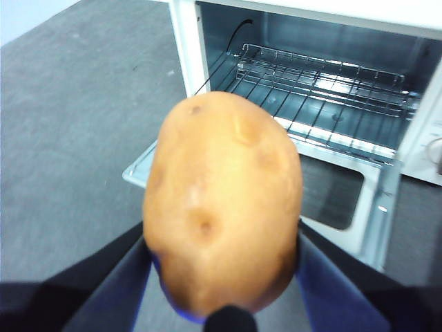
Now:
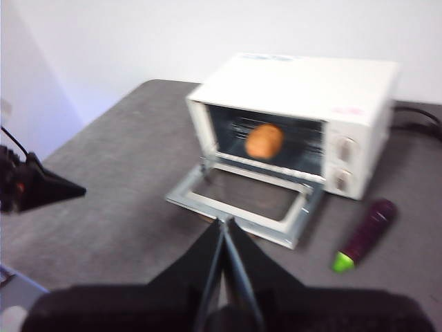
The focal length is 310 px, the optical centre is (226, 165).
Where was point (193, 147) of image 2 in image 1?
[165, 91]
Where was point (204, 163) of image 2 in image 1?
hidden
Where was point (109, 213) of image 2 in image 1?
[22, 193]
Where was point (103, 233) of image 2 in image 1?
[10, 229]
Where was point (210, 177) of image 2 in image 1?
hidden
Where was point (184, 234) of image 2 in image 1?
hidden
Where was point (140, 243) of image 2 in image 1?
[76, 250]
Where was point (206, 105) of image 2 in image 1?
[201, 5]
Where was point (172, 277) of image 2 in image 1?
on the gripper
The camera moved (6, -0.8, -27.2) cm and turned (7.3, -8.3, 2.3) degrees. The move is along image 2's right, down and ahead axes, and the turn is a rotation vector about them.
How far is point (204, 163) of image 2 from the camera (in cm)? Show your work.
Match in image 1: hidden, so can't triangulate
Estimated depth ~ 74.4 cm
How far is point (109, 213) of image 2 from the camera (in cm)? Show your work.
Match in image 1: (22, 193)
Lens distortion: small
Corrected for the turn = (22, 193) rotated by (-7.3, 8.3, -2.3) degrees = (80, 237)
Shift in x = 80 - 109 = -29 px
Pixels from centre = 80 - 226 = -146 px
Depth = (focal length * move right - pixels from centre * move ahead) / shift = (310 * 6 - (-146) * (-27.2)) / (-29) = (1860 - 3971.2) / (-29) = -2111.2 / (-29) = 72.8 cm
